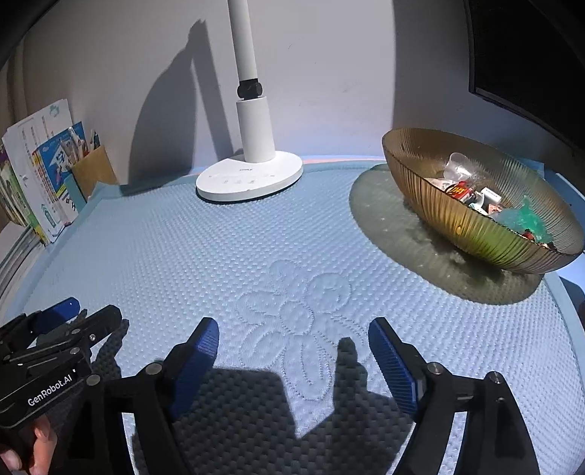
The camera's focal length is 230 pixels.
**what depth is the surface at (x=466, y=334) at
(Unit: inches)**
Estimated at 4.8 in.

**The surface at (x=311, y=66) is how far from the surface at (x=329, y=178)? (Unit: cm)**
approx 20.4 cm

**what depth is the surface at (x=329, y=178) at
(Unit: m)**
I'd estimate 0.308 m.

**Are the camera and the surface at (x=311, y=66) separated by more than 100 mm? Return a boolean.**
true

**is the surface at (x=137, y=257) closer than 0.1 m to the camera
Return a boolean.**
false

